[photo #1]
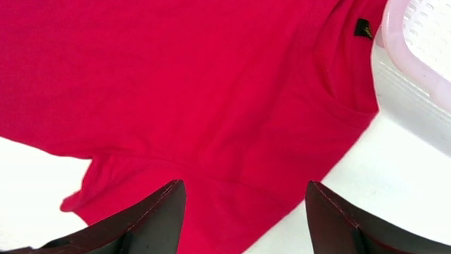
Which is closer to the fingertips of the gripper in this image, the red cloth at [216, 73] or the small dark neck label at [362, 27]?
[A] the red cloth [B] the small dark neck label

A

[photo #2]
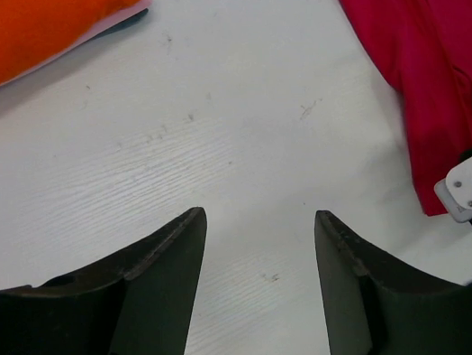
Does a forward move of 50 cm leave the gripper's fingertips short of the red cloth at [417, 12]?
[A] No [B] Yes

A

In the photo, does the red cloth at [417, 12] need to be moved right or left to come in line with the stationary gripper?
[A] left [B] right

A

